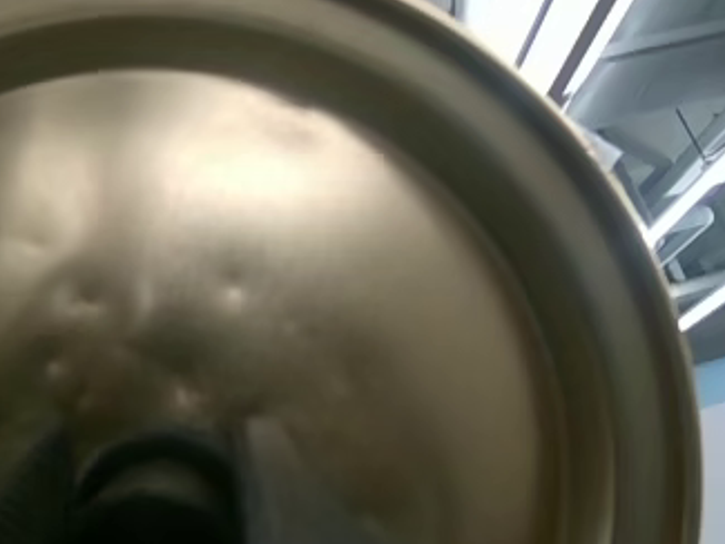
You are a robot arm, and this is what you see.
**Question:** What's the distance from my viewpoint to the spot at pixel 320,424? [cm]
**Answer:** 14.4

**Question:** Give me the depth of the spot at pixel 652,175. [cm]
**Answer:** 454.2

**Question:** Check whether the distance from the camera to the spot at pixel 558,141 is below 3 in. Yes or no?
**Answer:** no

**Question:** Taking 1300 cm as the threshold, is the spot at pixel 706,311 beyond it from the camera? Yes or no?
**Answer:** no

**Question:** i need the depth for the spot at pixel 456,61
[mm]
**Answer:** 146

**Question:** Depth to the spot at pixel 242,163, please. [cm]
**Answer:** 14.4

